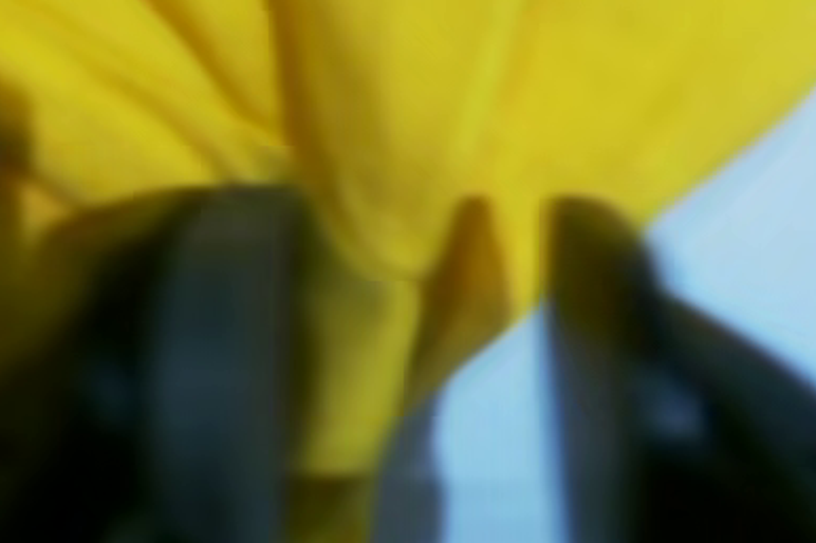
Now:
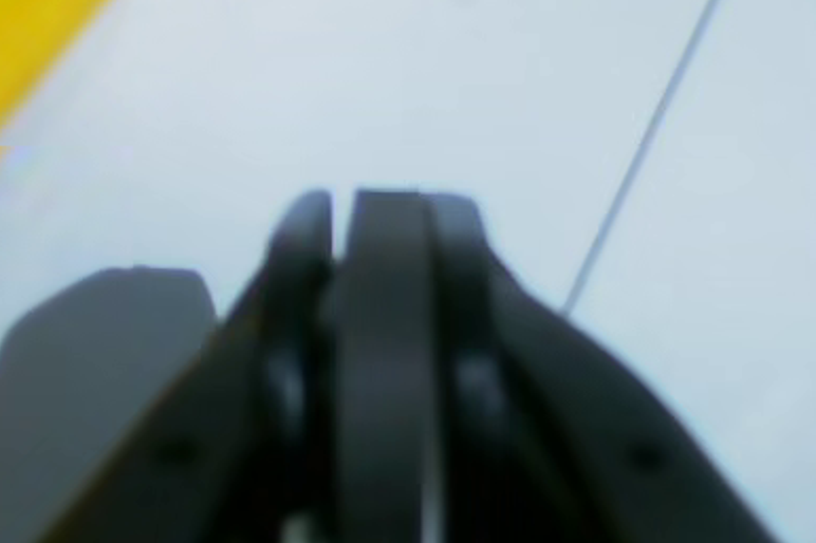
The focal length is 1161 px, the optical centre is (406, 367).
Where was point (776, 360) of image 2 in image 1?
out of view
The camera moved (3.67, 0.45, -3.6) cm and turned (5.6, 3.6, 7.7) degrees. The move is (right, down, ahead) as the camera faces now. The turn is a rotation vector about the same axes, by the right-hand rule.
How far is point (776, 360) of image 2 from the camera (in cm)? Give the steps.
Match in image 1: out of view, so can't triangulate
Estimated depth ≈ 21.4 cm
